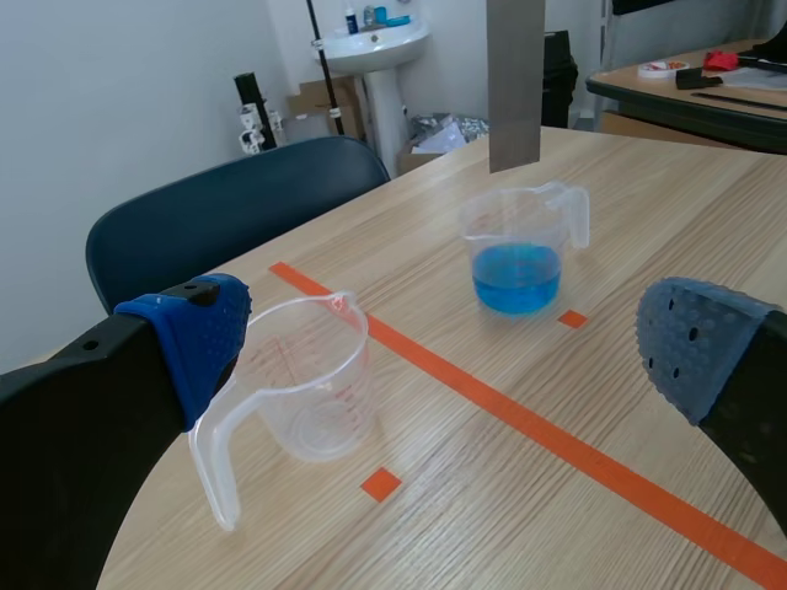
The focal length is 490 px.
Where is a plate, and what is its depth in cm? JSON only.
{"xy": [515, 81], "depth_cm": 31.5}
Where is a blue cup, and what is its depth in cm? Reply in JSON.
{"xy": [520, 247], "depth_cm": 37.9}
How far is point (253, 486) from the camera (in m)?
0.328
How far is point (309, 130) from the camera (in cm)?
243.7
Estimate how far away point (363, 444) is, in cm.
34.2
